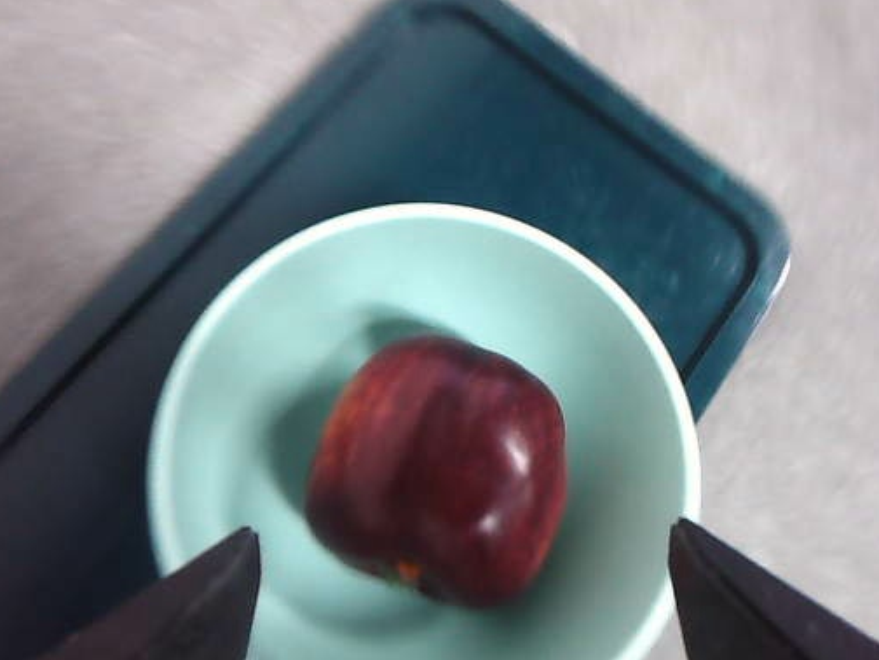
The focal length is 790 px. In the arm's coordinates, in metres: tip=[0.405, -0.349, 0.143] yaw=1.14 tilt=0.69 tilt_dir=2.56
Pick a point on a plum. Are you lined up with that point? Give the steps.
Plum: pixel (440, 468)
Spot straight below the gripper: (439, 573)
Offset right in the image ~ -0.001 m
Offset up in the image ~ 0.023 m
Image right, in the arm's axes = (cos(yaw), sin(yaw)) = (cos(1.14), sin(1.14)) = (0.418, 0.909)
Image up, in the arm's axes = (-sin(yaw), cos(yaw)) = (-0.909, 0.418)
Move = offset right * image right + offset up * image up = -0.001 * (0.418, 0.909) + 0.023 * (-0.909, 0.418) = (-0.021, 0.009) m
Target = tip + move = (0.405, -0.349) + (-0.021, 0.009) = (0.384, -0.340) m
Length of the move = sqrt((-0.021)**2 + 0.009**2) = 0.023 m
Lined up (within 0.02 m)? 0.023 >= 0.02, so no
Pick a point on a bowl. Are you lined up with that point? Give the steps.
Bowl: pixel (213, 442)
Spot straight below the gripper: (439, 573)
Offset right in the image ~ -0.055 m
Offset up in the image ~ 0.031 m
Image right, in the arm's axes = (cos(yaw), sin(yaw)) = (cos(1.14), sin(1.14)) = (0.418, 0.909)
Image up, in the arm's axes = (-sin(yaw), cos(yaw)) = (-0.909, 0.418)
Move = offset right * image right + offset up * image up = -0.055 * (0.418, 0.909) + 0.031 * (-0.909, 0.418) = (-0.051, -0.037) m
Target = tip + move = (0.405, -0.349) + (-0.051, -0.037) = (0.354, -0.386) m
Length of the move = sqrt((-0.051)**2 + (-0.037)**2) = 0.063 m
Lined up (within 0.02 m)? 0.063 >= 0.02, so no
